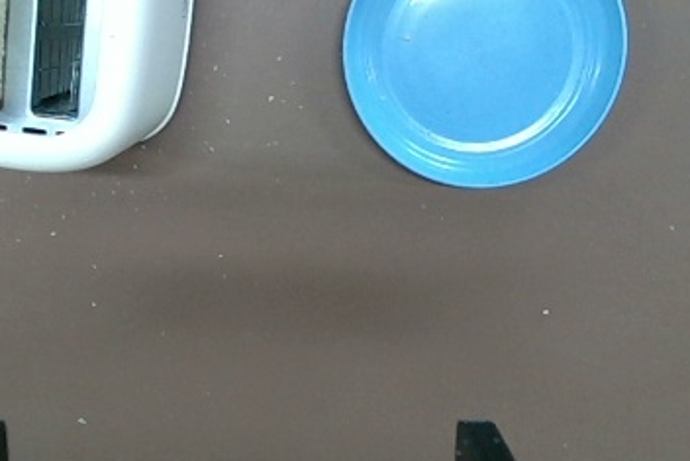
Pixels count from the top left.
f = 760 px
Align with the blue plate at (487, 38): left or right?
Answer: right
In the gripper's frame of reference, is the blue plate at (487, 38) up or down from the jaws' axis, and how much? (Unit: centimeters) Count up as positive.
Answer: 10.9
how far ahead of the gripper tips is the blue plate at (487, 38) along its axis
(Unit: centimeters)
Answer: 39.7
